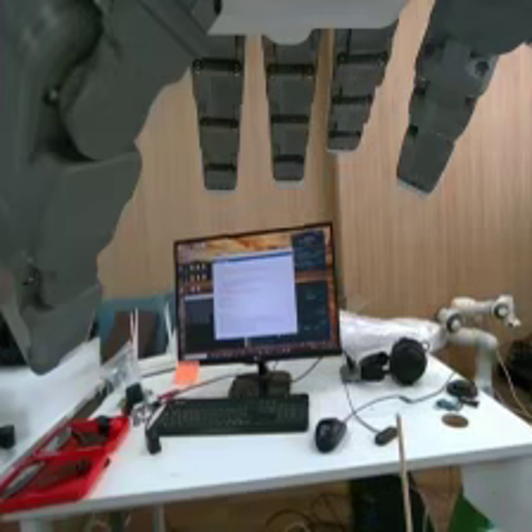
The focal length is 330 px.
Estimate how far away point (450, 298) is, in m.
2.553
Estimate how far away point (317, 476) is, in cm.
68.3
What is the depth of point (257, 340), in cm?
104.3
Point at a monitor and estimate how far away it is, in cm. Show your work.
Position in the image: (255, 298)
Endpoints: (176, 310), (336, 293)
Apparent size = sqrt((336 - 176)^2 + (310 - 293)^2) = 161 px
True size: about 52.5 cm
Depth = focal length * true size / apparent size = 330 * 52.5 / 161 = 107.6 cm
